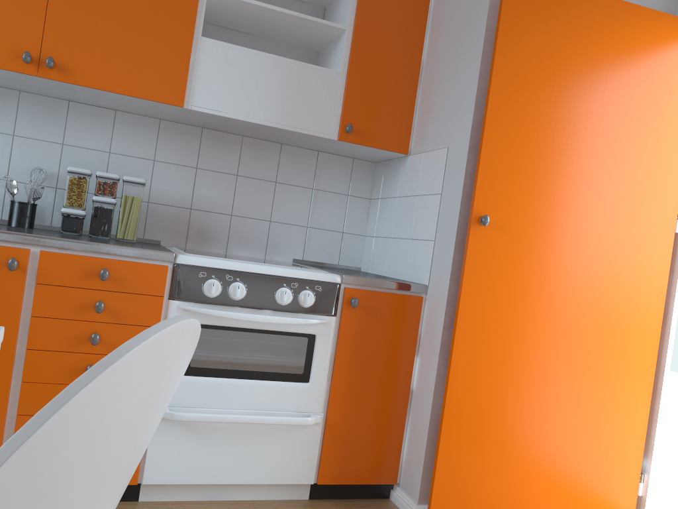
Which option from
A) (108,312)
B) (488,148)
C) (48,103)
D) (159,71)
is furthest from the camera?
(48,103)

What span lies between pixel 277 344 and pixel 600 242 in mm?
1265

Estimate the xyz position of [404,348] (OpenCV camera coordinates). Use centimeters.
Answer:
(33, 39, 229)

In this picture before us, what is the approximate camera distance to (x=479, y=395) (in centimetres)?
210

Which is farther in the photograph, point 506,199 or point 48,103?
point 48,103

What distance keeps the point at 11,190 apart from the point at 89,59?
574 mm

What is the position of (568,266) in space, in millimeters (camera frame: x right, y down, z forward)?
(916, 70, 2177)

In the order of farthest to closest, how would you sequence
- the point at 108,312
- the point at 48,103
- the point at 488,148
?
the point at 48,103 > the point at 488,148 > the point at 108,312

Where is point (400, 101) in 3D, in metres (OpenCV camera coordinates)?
(0.35, -0.65, 2.58)

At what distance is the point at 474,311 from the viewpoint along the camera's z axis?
6.85 ft

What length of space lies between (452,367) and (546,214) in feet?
2.16

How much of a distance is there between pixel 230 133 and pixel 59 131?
0.72 m

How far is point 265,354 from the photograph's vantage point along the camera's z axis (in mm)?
2110

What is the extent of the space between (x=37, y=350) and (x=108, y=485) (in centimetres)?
150

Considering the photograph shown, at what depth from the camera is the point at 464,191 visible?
2182 millimetres

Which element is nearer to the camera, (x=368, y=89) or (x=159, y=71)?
(x=159, y=71)

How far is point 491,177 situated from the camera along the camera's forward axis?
6.84 ft

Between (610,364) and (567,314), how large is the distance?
0.27 m

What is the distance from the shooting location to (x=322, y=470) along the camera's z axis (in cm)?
220

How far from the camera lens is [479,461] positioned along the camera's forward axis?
2.11 m

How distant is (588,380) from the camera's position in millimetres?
2215

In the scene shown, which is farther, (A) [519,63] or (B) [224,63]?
(B) [224,63]

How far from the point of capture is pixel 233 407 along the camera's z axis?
208 centimetres
